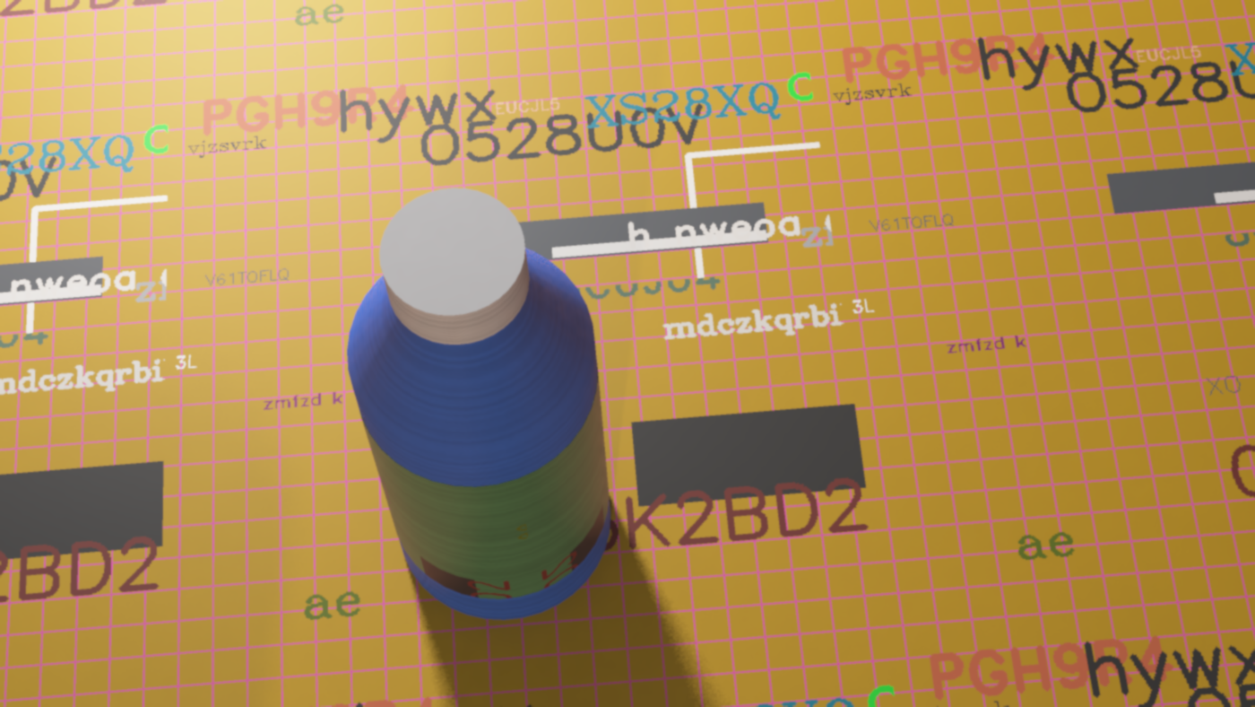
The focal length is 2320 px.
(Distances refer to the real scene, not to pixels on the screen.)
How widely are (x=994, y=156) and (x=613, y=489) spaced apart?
0.479 feet

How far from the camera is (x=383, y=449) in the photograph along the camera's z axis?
518 millimetres

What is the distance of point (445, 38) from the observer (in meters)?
0.672

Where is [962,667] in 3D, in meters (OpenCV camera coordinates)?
(0.084, 0.079, 0.581)

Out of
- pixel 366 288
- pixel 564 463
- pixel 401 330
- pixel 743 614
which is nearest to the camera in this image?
pixel 401 330

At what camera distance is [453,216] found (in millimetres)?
479

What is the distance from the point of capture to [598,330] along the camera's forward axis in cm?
62.7

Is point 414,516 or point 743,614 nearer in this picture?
point 414,516

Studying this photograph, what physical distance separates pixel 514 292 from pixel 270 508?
15.8 centimetres

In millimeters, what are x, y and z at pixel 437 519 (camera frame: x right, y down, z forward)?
(-44, 39, 537)

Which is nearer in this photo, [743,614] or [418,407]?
[418,407]

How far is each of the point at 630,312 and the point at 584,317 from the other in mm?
116

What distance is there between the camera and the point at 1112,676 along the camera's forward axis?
57.9 centimetres

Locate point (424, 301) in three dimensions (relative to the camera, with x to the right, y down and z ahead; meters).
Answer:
(-0.041, -0.010, 0.470)

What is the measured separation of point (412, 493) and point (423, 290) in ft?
0.240

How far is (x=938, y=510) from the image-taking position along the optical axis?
0.601m

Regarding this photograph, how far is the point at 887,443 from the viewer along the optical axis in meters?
0.610

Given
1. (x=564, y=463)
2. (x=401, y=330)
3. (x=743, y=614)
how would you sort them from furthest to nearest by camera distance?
(x=743, y=614) → (x=564, y=463) → (x=401, y=330)

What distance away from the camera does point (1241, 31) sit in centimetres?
66.5

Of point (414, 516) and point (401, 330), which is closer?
point (401, 330)

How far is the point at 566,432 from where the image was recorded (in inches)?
20.18

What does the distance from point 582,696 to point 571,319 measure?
0.119 meters
